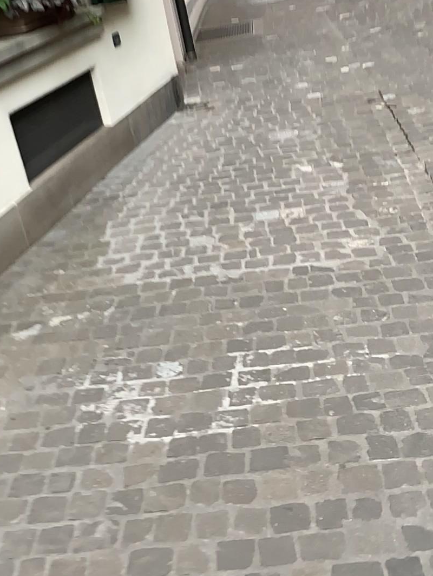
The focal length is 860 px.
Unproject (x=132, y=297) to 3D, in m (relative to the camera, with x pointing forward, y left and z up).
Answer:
(3.35, 0.32, -0.03)

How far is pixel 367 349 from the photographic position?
2755 mm

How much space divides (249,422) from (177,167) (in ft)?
8.38

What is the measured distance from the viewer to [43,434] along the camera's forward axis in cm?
257

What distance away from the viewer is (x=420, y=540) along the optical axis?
1975 millimetres

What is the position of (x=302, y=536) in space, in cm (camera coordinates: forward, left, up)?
(205, -20, -58)

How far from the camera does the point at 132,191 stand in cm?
453

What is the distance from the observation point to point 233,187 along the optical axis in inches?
171

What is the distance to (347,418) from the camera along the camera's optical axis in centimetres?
244

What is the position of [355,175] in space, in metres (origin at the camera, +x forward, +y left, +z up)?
(4.26, -0.70, 0.57)

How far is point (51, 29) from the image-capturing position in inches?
168

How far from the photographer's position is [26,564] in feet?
6.85

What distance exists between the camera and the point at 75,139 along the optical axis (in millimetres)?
4657
